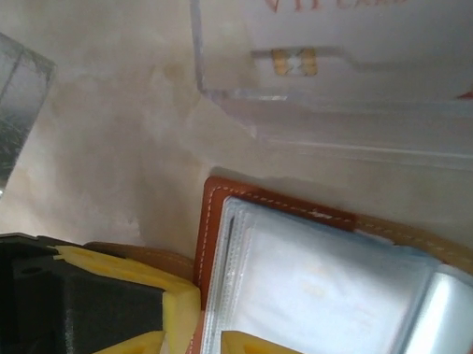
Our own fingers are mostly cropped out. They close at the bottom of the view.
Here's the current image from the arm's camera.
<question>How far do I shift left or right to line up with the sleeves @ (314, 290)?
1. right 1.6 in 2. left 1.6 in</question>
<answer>1</answer>
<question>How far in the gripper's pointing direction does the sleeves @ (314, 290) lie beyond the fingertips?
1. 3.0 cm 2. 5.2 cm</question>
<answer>1</answer>
